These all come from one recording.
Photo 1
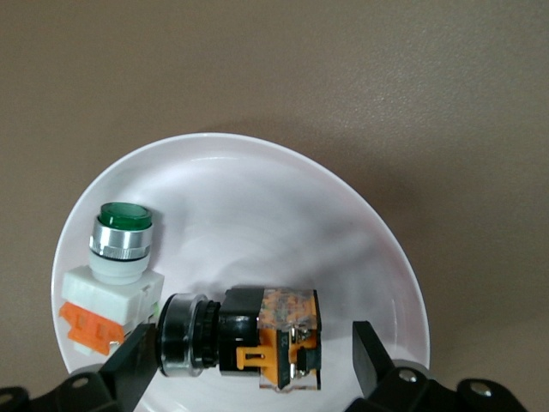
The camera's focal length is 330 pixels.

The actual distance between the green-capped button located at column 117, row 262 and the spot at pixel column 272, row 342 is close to 8.1 centimeters.
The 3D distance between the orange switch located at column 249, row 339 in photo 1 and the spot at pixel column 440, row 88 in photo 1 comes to 12.8 centimeters.
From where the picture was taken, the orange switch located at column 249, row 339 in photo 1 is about 13.3 centimeters away.
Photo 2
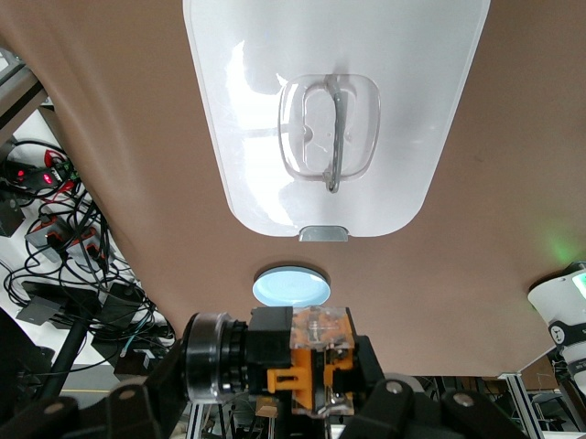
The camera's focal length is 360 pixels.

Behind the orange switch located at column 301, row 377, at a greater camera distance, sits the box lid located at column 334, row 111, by 20.9 centimeters.
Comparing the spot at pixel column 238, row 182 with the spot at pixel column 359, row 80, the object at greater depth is the spot at pixel column 238, row 182.
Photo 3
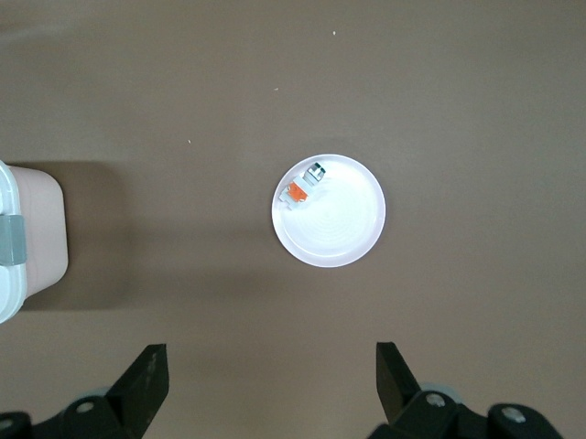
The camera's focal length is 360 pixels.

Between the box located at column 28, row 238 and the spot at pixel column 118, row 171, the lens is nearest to the box located at column 28, row 238.
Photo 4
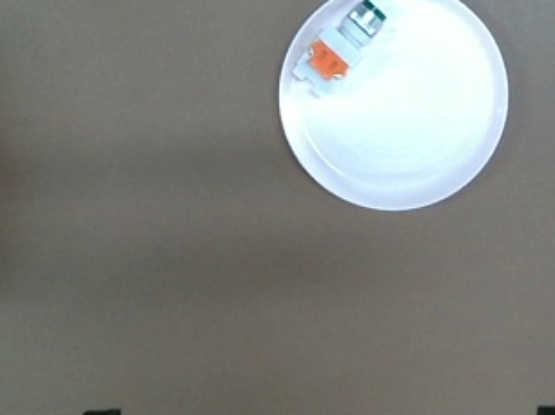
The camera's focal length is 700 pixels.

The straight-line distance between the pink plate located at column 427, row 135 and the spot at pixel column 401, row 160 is 3.0 centimeters.
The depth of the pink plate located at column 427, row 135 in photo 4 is 57.1 centimeters.
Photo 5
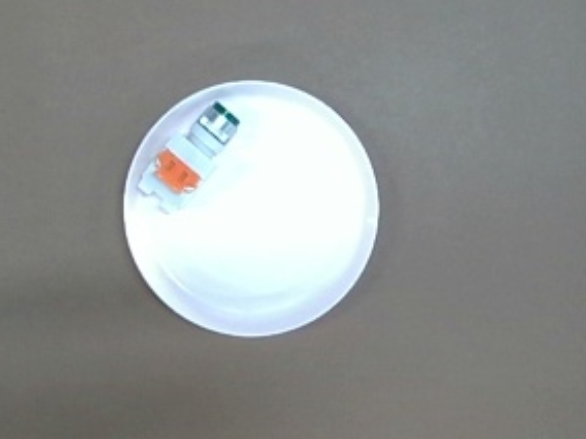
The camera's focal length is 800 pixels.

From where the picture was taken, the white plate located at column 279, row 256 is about 59.9 centimeters away.
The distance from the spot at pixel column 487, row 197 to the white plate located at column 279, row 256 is 16.2 centimeters.
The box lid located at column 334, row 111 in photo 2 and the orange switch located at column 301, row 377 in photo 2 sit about 26.7 centimeters from each other.
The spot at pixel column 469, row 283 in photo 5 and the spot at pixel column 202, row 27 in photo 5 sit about 27.4 centimeters from each other.
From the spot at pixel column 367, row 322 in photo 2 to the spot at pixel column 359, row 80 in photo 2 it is 82.8 centimeters.
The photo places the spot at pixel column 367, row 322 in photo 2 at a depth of 101.3 centimeters.
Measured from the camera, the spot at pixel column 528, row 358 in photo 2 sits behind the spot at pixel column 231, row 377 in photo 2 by 106.1 centimeters.
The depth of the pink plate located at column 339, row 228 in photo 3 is 59.5 centimeters.
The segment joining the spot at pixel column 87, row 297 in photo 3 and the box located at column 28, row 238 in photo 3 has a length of 16.2 centimeters.
